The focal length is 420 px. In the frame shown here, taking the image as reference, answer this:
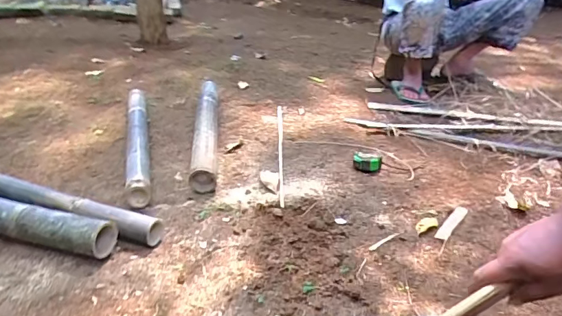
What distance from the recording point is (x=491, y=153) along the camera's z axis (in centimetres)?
124.5

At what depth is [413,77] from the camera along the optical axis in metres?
1.796

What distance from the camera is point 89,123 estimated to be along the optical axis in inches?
55.41

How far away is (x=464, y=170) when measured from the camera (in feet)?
3.774

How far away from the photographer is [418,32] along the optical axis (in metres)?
1.511

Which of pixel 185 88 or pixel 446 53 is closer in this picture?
pixel 185 88

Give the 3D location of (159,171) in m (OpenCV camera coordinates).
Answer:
(-0.330, 0.036, 1.129)

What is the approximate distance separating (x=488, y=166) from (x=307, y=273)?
686 millimetres

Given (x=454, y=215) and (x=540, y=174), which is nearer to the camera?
(x=454, y=215)

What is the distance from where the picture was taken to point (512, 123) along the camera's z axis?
56.85 inches

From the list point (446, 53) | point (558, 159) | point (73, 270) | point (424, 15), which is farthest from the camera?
point (446, 53)

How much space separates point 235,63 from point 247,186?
3.698 ft

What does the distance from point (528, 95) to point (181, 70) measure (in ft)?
4.952

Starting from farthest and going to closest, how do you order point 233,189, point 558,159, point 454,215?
point 558,159
point 233,189
point 454,215

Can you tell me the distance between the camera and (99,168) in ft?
3.690

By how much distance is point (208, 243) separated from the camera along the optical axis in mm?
871

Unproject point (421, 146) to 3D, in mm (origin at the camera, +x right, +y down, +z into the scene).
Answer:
(436, -35, 1292)

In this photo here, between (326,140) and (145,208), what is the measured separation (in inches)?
24.25

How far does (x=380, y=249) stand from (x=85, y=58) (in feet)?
5.967

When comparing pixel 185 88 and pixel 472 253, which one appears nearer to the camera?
pixel 472 253

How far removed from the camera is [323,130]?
1418 millimetres

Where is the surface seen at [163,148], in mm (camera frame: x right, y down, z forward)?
(-351, -28, 1247)

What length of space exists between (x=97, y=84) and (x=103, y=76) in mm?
107
